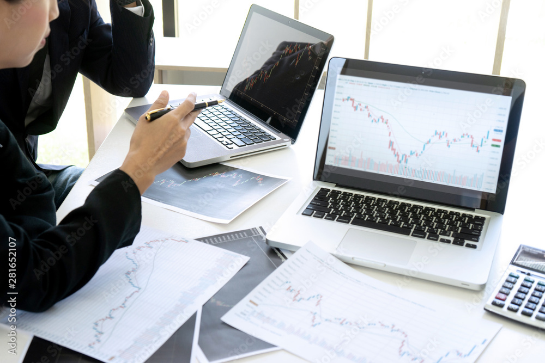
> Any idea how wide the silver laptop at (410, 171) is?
around 14.0 inches
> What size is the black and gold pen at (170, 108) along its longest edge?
around 4.9 inches
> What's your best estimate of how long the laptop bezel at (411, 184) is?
around 12.1 inches
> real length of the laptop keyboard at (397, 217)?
around 10.4 inches
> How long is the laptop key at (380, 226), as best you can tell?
around 3.5 inches
